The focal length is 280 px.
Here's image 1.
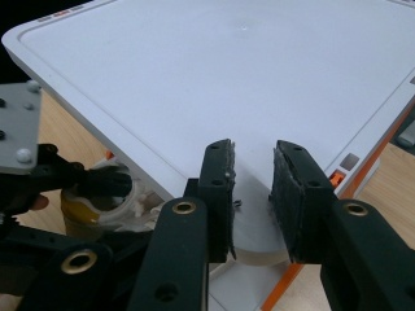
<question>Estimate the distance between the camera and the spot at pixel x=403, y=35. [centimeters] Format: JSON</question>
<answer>{"result_cm": 19.0}</answer>
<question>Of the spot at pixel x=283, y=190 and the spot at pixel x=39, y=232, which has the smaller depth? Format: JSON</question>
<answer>{"result": "spot at pixel x=283, y=190"}</answer>
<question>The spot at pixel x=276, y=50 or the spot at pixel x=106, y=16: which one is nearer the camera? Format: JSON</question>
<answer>{"result": "spot at pixel x=276, y=50"}</answer>
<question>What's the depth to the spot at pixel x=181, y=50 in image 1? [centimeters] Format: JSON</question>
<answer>{"result_cm": 18.8}</answer>
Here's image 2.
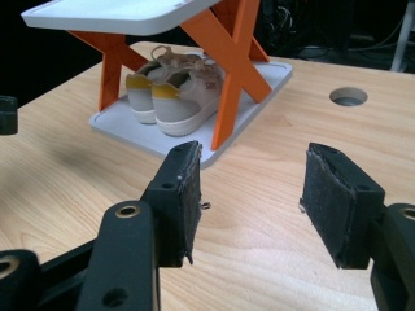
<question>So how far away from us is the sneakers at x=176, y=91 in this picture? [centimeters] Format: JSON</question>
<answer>{"result_cm": 34.1}</answer>
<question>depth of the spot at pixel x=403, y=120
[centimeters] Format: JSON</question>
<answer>{"result_cm": 31.7}</answer>
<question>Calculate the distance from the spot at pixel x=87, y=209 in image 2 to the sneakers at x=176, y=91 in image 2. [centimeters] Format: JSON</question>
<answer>{"result_cm": 17.0}</answer>
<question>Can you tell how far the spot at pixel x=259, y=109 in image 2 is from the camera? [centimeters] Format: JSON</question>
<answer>{"result_cm": 39.0}</answer>
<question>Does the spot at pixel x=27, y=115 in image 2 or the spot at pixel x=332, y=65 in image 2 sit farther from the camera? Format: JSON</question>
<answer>{"result": "spot at pixel x=27, y=115 in image 2"}</answer>
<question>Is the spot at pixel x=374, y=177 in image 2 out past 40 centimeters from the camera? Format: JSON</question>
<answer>{"result": false}</answer>
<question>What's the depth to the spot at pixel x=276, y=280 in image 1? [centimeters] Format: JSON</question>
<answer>{"result_cm": 23.6}</answer>
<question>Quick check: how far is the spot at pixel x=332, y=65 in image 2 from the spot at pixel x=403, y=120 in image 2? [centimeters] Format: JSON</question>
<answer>{"result_cm": 16.9}</answer>
